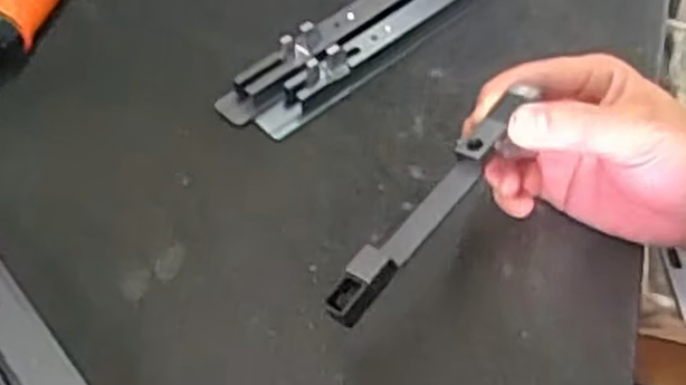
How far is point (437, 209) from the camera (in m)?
0.352
